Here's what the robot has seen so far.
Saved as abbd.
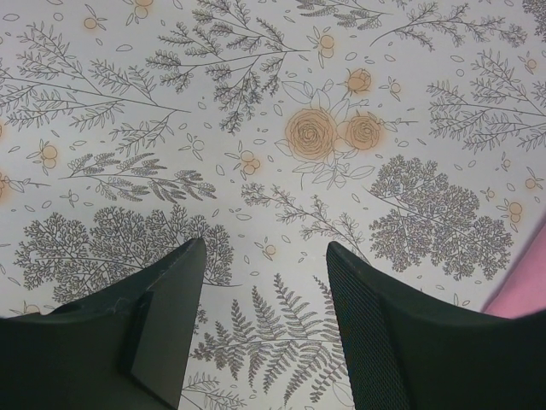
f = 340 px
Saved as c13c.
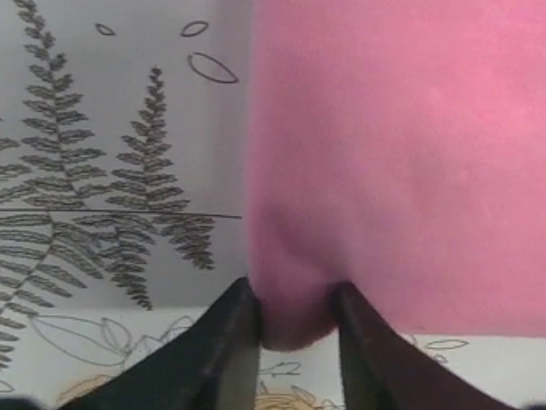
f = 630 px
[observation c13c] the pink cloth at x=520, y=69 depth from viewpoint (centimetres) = 10.9
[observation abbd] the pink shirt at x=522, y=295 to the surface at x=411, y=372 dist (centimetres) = 26.7
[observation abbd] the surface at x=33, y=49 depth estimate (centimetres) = 23.6
